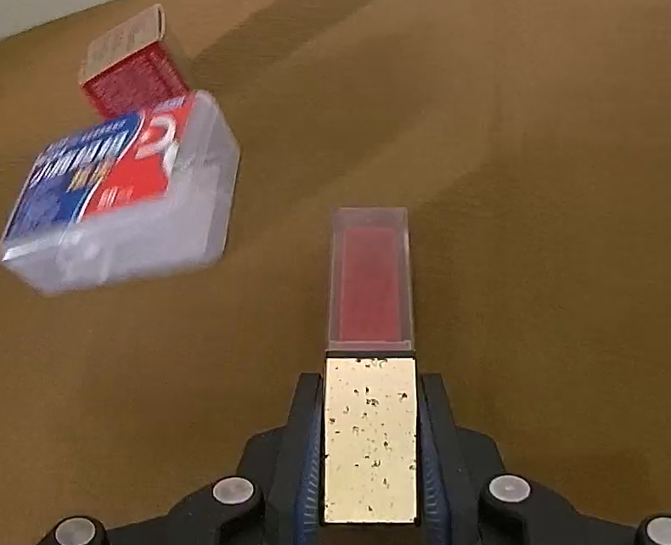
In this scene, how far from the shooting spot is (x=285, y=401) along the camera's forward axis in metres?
0.135

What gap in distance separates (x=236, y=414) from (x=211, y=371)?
0.054 ft

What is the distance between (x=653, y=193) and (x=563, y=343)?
5.7 cm

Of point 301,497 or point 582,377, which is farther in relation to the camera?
point 582,377

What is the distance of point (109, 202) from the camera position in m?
0.151

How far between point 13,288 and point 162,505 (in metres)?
0.130

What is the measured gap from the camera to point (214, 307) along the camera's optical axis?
0.159m

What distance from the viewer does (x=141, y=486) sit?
134mm

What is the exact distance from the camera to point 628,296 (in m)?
0.121

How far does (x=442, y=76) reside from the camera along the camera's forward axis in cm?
18.5

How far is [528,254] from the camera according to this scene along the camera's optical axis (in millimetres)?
136

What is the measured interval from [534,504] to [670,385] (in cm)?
7.1

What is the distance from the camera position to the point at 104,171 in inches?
6.32

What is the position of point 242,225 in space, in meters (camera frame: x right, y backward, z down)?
(-0.031, -0.174, -0.016)

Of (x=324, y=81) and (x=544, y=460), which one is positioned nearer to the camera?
(x=544, y=460)

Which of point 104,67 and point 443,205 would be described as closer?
point 443,205

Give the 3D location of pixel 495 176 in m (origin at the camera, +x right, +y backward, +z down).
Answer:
(0.049, -0.153, -0.029)
